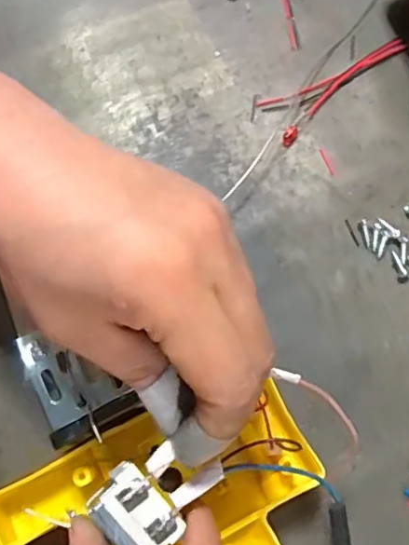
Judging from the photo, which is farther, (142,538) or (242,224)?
(242,224)

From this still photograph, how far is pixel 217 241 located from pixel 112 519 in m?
0.103

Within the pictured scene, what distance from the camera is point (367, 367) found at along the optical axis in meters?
0.265

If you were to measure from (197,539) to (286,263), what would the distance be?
0.132 meters

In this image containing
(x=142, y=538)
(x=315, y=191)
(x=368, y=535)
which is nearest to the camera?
(x=142, y=538)

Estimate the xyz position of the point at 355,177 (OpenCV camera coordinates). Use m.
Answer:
(0.077, -0.049, 0.286)

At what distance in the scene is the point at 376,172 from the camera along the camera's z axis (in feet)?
0.941

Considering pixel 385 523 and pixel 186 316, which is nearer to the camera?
pixel 186 316

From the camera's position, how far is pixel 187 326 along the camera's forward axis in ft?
0.535

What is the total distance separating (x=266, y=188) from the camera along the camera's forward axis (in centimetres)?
28.7

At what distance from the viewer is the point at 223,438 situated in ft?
0.592

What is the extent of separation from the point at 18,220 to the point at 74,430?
9.1 cm

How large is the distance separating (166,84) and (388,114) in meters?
0.117

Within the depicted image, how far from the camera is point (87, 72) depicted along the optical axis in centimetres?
29.5

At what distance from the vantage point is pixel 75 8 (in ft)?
1.003

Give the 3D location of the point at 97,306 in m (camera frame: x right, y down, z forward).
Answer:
(-0.031, 0.010, 0.168)

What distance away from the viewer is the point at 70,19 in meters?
0.303

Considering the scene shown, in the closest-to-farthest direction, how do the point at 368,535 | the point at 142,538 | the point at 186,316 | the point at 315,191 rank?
the point at 186,316 → the point at 142,538 → the point at 368,535 → the point at 315,191

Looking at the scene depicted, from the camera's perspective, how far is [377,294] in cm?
27.2

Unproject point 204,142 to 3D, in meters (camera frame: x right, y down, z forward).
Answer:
(0.000, -0.067, 0.291)

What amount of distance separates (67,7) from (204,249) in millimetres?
205
